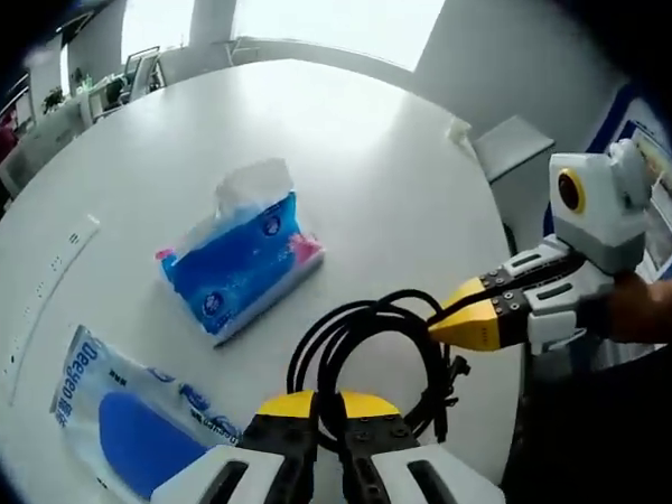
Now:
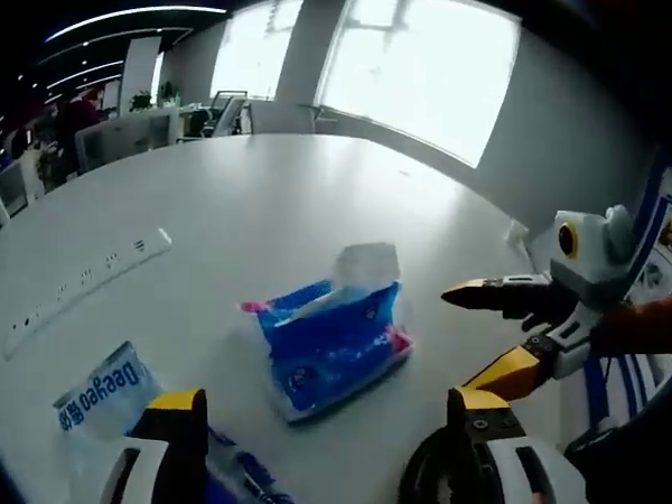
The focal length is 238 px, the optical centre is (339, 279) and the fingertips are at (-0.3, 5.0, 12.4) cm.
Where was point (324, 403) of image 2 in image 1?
[238, 322]
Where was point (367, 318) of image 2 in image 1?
[270, 233]
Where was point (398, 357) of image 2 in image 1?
[308, 264]
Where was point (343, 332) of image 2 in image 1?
[244, 252]
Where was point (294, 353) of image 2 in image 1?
[198, 284]
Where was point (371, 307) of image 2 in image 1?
[271, 222]
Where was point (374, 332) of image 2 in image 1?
[279, 244]
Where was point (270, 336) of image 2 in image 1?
[171, 275]
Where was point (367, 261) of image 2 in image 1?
[256, 179]
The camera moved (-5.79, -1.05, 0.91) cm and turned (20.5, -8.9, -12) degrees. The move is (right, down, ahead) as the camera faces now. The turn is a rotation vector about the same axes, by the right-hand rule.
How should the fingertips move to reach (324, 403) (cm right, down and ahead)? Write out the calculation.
Same point in image 1: (238, 322)
Lens distortion: too large to triangulate
Depth ≈ 15.5 cm
Right of the camera ≈ -1.1 cm
Down from the camera ≈ 8.9 cm
Offset = (right, down, depth) - fingertips = (-1.1, 8.9, 15.5) - (-0.3, 5.0, 12.4) = (-0.8, 3.9, 3.1) cm
If I closed now, would that point be between the fingertips? no
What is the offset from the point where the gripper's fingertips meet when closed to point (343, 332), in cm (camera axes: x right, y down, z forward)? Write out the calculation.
Same point in image 1: (244, 252)
Lens distortion: too large to triangulate
Depth ≈ 17.4 cm
Right of the camera = (x - centre x) × depth / focal length = (343 - 339) × 17.4 / 238 = 0.3 cm
Down from the camera = (y - centre y) × depth / focal length = (332 - 279) × 17.4 / 238 = 3.9 cm
Offset = (right, down, depth) - fingertips = (0.3, 3.9, 17.4) - (-0.3, 5.0, 12.4) = (0.6, -1.1, 5.0) cm
If I closed now, would that point be between the fingertips? no
